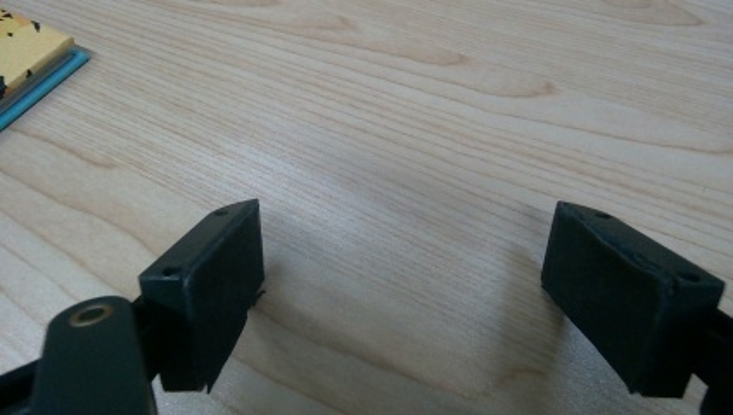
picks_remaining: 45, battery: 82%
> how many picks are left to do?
There are 45 picks remaining.
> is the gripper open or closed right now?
Open, nothing between the fingers
> How far is the spot at column 35, row 61 from where the picture was taken?
5.1 inches
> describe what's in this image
Two black gripper fingers are spread apart above a light wood-grain surface, with a yellow and teal item partly visible in the top left corner.
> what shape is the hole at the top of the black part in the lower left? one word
Round
> I'd like to know which is nearer the camera: the spot at pixel column 538, row 42 or the spot at pixel column 208, row 383.
The spot at pixel column 208, row 383
> If I drew a straight line from the spot at pixel column 586, row 165 to the spot at column 35, row 61, how long would it be?
7.5 inches
> Tell me if the spot at pixel column 586, row 165 is beyond 8 inches from the camera.
No
